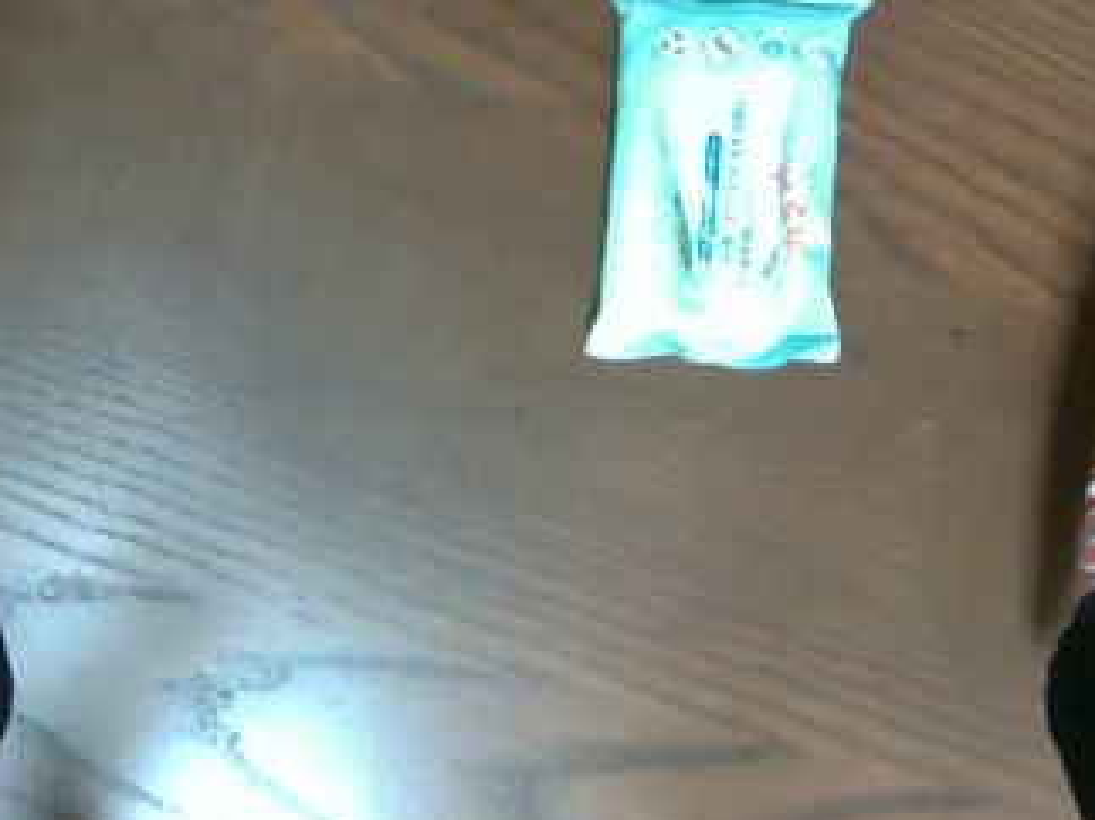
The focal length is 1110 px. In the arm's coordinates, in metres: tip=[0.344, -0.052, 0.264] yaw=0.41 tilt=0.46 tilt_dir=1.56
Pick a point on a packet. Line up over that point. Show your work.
Packet: pixel (713, 286)
Where the gripper would land: (354, 328)
Offset right in the picture ≈ 0.114 m
Offset up in the picture ≈ 0.015 m
Picture right, in the arm's axes = (cos(yaw), sin(yaw)) = (cos(0.41), sin(0.41)) = (0.917, 0.399)
Picture up, in the arm's axes = (-sin(yaw), cos(yaw)) = (-0.399, 0.917)
Move = offset right * picture right + offset up * picture up = 0.114 * (0.917, 0.399) + 0.015 * (-0.399, 0.917) = (0.099, 0.059) m
New position = tip + move = (0.344, -0.052) + (0.099, 0.059) = (0.443, 0.007) m
Distance to move = sqrt(0.099^2 + 0.059^2) = 0.115 m
Already lined up (within 0.02 m)? 0.115 >= 0.02, so no
